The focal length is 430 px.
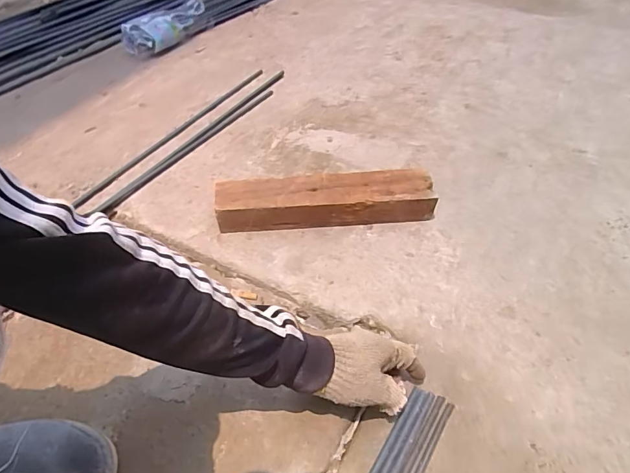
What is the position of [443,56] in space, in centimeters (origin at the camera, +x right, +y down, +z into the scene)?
(32.2, -45.5, 116.2)

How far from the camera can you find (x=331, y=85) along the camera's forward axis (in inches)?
41.29

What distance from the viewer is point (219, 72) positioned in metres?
1.123

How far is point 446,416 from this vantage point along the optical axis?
1.610 feet

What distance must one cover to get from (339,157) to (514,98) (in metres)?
0.447

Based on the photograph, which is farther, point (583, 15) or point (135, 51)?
point (583, 15)

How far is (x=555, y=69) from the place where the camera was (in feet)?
3.594

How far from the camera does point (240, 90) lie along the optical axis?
3.403 feet

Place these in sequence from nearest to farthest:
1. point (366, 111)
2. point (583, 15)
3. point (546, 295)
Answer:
1. point (546, 295)
2. point (366, 111)
3. point (583, 15)

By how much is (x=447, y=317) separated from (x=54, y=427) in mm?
496

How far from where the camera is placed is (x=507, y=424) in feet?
1.619

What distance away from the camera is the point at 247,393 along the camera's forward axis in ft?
1.699

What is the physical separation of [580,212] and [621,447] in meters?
0.377

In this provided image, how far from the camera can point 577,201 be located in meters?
0.752

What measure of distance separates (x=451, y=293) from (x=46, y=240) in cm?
51.8

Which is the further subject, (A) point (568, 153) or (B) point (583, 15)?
(B) point (583, 15)

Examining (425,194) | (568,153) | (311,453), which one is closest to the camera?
(311,453)

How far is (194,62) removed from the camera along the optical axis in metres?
1.164

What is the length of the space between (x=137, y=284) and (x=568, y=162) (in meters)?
0.803

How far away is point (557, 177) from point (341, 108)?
1.450ft

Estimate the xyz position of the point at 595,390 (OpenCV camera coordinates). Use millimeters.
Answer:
(326, 181, 523)

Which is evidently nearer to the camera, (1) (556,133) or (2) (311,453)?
(2) (311,453)

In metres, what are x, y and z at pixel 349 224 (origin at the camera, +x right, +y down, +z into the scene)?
(0.053, -0.018, 0.708)
